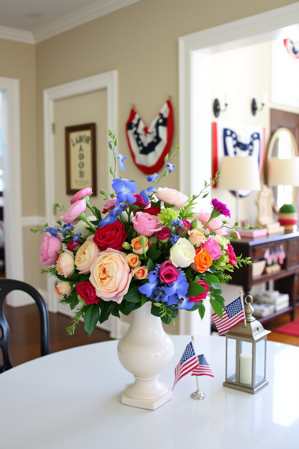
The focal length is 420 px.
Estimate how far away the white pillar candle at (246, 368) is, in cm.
117.0
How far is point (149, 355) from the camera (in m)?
1.098
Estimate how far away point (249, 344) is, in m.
1.170
